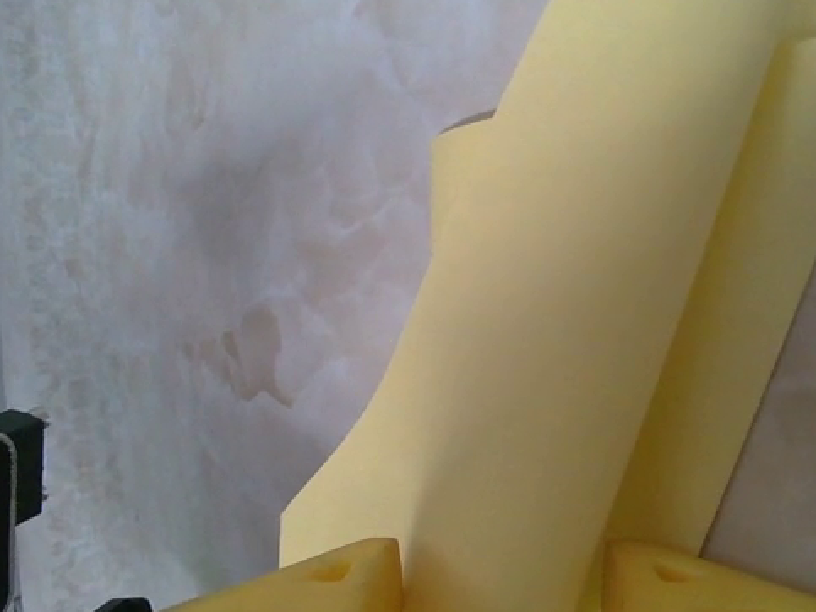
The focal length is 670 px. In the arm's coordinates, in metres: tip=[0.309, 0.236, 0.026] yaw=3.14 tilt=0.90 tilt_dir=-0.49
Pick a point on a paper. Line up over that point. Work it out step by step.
Paper: pixel (487, 453)
Where the gripper would land: (504, 572)
Gap right in the image: about -0.001 m
Gap up in the image: about 0.018 m
Image right, in the arm's axes = (cos(yaw), sin(yaw)) = (cos(3.14), sin(3.14)) = (-1.000, 0.002)
Image up, in the arm's axes = (-sin(yaw), cos(yaw)) = (-0.002, -1.000)
Move = gap right * image right + gap up * image up = -0.001 * (-1.000, 0.002) + 0.018 * (-0.002, -1.000) = (0.001, -0.018) m
Target = tip + move = (0.309, 0.236) + (0.001, -0.018) = (0.310, 0.218) m
Distance to move = sqrt(0.001^2 + (-0.018)^2) = 0.018 m
Lined up to begin with (within 0.02 m)? 0.018 < 0.02, so yes
